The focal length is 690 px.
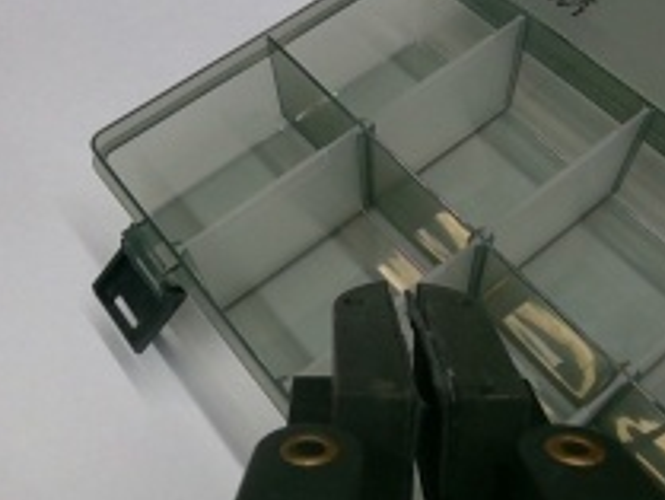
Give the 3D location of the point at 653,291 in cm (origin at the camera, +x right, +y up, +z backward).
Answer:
(9.8, -1.3, -20.8)

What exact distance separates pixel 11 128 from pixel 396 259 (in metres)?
0.16

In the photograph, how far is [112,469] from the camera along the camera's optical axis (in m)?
0.20

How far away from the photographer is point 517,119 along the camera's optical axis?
0.807 feet

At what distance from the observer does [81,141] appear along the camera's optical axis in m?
0.26

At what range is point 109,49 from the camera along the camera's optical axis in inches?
11.16

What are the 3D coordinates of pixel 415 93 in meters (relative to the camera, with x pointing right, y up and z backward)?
(0.024, 0.045, -0.203)

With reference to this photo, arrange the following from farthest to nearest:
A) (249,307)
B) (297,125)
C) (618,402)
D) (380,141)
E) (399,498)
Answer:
(297,125)
(249,307)
(380,141)
(618,402)
(399,498)

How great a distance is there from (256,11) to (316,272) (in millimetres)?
125

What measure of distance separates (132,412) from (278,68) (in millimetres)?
117

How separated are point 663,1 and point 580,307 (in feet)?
0.44

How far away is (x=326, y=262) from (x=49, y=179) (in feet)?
0.35

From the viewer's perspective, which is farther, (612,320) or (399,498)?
(612,320)

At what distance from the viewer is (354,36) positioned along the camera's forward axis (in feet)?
0.81

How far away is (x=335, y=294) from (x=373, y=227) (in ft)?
0.09

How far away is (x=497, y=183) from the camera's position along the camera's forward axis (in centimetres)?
23.4

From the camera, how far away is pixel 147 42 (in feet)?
0.93

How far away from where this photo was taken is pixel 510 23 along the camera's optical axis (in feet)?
0.69

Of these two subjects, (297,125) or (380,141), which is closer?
(380,141)

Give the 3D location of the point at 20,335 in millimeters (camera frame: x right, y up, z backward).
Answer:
(-100, -28, -221)

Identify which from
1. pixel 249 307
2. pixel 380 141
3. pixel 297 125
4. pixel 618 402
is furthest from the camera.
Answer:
pixel 297 125

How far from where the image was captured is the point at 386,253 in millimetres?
223

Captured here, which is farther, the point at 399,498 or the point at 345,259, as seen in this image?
the point at 345,259
